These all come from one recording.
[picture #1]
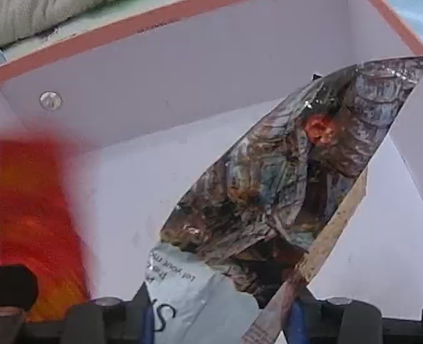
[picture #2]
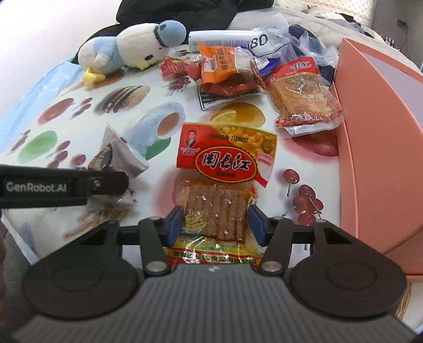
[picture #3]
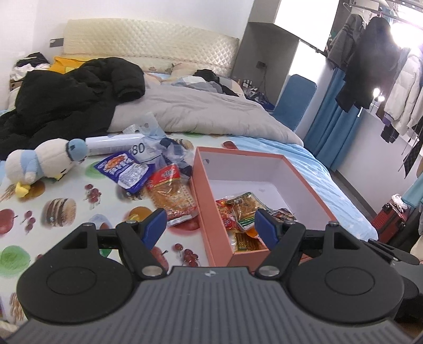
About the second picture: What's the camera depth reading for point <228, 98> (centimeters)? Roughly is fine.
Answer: 29cm
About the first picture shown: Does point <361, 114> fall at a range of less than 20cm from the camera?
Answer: yes
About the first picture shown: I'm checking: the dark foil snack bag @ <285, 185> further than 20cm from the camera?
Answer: no
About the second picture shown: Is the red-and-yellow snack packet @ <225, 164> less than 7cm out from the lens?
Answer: no
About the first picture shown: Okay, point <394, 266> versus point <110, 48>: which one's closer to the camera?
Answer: point <394, 266>
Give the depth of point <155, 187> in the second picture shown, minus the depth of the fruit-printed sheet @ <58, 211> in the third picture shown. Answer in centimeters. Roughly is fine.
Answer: -18cm
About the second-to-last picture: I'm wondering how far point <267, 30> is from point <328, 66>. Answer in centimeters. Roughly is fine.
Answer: 16cm
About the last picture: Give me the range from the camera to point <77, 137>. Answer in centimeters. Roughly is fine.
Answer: 57cm
